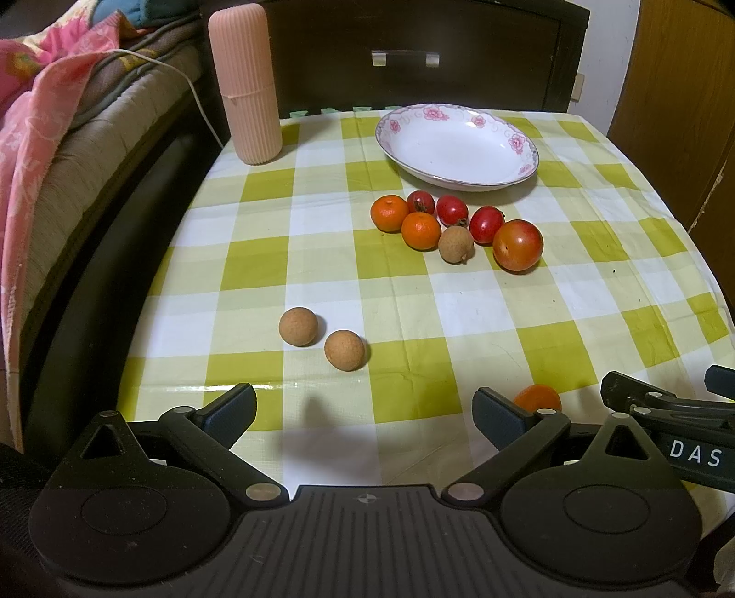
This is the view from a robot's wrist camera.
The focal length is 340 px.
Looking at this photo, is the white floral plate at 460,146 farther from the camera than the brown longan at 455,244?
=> yes
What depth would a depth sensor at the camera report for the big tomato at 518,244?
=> 24.3 cm
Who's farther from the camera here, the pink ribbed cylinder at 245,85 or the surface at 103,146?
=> the pink ribbed cylinder at 245,85
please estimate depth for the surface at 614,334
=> 22.8 cm
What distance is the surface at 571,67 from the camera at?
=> 35.1 cm
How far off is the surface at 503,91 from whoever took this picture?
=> 40.6 cm
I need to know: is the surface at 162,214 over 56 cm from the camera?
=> no
